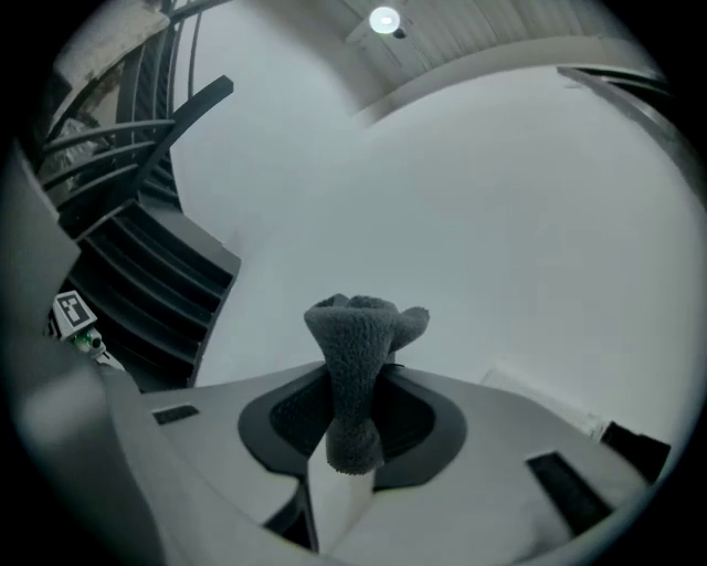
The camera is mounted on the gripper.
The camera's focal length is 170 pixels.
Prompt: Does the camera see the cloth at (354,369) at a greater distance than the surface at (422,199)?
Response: no

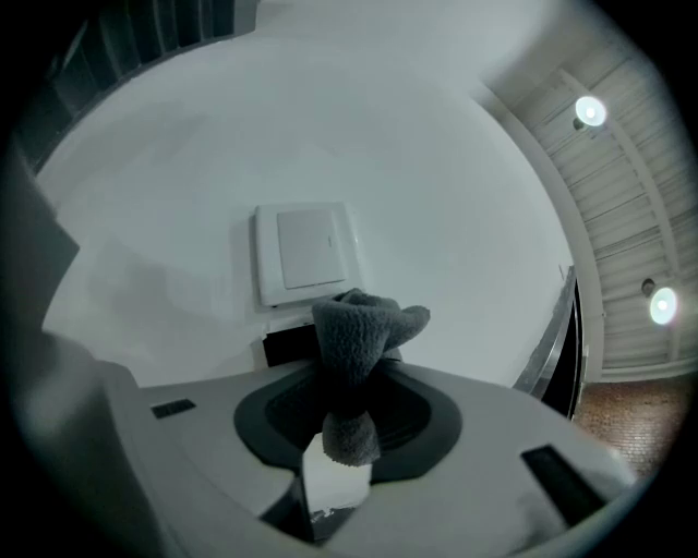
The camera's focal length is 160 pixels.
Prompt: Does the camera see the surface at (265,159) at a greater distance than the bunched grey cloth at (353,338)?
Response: yes

